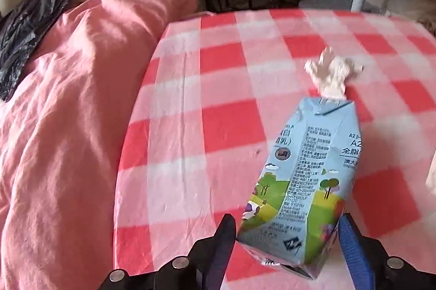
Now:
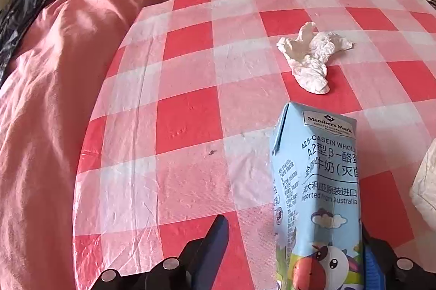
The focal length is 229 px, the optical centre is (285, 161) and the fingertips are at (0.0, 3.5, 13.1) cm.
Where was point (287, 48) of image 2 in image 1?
[313, 70]
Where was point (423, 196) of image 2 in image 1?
out of view
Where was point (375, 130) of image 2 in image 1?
[385, 137]
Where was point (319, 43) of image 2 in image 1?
[336, 66]
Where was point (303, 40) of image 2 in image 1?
[323, 63]
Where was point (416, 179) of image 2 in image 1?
[431, 170]
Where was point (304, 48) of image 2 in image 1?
[324, 70]
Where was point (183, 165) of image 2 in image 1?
[233, 163]
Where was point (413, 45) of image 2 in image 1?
[412, 66]
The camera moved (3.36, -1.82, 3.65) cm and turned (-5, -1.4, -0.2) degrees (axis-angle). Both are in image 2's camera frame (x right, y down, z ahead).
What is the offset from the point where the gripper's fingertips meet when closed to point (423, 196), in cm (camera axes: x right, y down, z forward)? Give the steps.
Same point in image 1: out of view, so can't triangulate
Depth ≈ 13.8 cm
Right of the camera ≈ 9.6 cm
Down from the camera ≈ 2.5 cm
Offset = (right, down, depth) − fingertips = (9.6, 2.5, 13.8) − (0.0, 3.5, 13.1) = (9.6, -1.0, 0.7) cm
Would the fingertips close on that exact spot? no
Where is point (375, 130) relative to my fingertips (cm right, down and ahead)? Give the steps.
Same point in image 1: (385, 137)
Lens distortion: too large to triangulate
Depth ≈ 16.9 cm
Right of the camera ≈ 7.0 cm
Down from the camera ≈ -2.4 cm
Offset = (right, down, depth) − fingertips = (7.0, -2.4, 16.9) − (0.0, 3.5, 13.1) = (7.0, -5.9, 3.8) cm
Would the fingertips close on that exact spot? no
